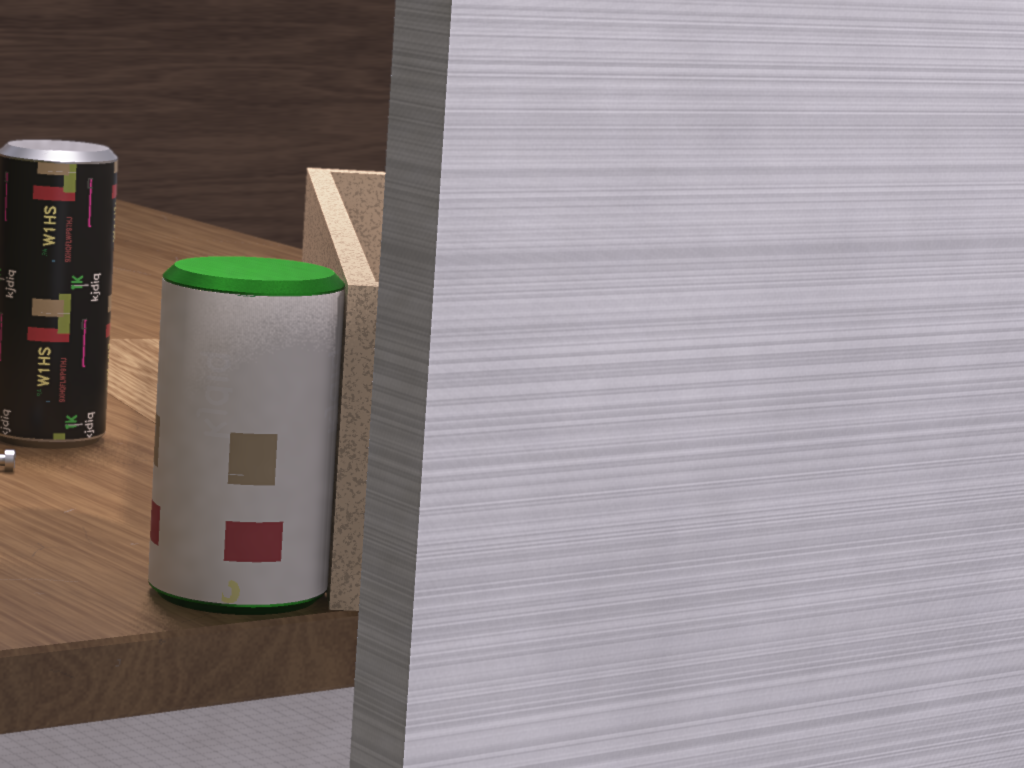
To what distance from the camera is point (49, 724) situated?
39.63 inches

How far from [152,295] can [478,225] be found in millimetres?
1191

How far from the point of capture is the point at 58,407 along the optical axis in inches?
51.67

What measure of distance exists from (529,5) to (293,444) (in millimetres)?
464

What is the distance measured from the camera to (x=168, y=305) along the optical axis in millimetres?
1051

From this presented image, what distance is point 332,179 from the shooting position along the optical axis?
138.2 cm

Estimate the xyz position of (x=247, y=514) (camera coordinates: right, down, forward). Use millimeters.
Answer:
(-94, 47, 1048)

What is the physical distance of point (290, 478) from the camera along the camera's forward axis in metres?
1.051

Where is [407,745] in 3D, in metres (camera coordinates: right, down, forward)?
(-0.022, 0.076, 0.619)

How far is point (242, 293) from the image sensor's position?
1034 mm

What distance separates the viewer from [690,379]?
2.125 feet

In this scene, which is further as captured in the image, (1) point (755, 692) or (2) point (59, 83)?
(2) point (59, 83)

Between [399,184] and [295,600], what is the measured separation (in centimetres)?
47.2

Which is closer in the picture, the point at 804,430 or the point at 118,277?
the point at 804,430

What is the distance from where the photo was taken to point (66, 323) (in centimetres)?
130.6

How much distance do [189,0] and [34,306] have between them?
355.9 cm

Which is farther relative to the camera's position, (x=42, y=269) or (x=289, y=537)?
(x=42, y=269)
